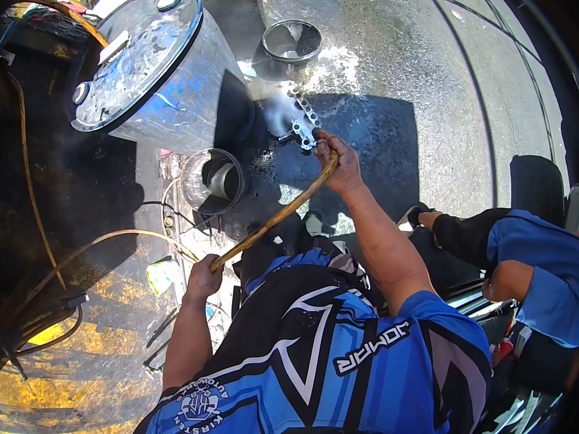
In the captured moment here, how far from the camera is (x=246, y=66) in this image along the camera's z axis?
1.235m

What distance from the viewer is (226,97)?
74.0 cm

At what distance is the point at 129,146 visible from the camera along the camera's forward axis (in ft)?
3.235

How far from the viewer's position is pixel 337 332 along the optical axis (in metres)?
0.222

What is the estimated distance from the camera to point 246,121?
124.7 centimetres

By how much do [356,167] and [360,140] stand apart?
0.995m

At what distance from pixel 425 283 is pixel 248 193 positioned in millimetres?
1167

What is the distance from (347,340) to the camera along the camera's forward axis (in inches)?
8.01

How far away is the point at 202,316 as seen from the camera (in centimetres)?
44.1

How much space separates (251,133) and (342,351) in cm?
132.0

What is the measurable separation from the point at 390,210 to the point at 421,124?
64.8 cm

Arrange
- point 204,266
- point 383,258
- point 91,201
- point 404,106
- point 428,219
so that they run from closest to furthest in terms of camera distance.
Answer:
point 383,258, point 204,266, point 91,201, point 428,219, point 404,106

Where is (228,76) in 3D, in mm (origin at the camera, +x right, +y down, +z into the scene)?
(-207, -510, 663)

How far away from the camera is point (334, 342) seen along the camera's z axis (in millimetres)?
208

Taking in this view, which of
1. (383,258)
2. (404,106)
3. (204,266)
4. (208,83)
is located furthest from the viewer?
(404,106)

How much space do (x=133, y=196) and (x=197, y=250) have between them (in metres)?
0.570

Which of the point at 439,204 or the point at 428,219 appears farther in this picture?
the point at 439,204

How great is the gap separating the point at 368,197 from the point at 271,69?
3.921ft

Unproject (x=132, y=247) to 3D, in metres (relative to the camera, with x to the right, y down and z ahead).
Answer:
(-0.876, 0.165, 1.014)

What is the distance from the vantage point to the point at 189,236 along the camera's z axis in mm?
1375

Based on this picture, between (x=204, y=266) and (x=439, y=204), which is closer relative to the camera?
(x=204, y=266)

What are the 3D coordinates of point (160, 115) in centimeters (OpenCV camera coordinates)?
(-36.0, -29.8, 50.9)
